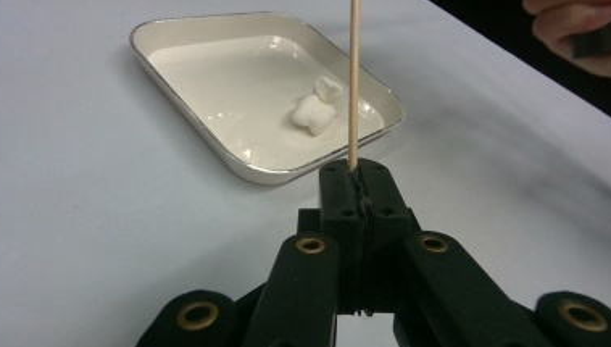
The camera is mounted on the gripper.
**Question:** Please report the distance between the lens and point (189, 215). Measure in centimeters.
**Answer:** About 16.9 cm

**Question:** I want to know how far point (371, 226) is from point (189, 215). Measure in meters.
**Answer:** About 0.115 m

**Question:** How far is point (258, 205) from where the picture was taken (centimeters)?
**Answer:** About 18.4 cm

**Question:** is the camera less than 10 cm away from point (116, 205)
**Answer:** No

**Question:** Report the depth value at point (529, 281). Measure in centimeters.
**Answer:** About 20.4 cm

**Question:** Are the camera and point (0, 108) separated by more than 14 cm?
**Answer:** Yes

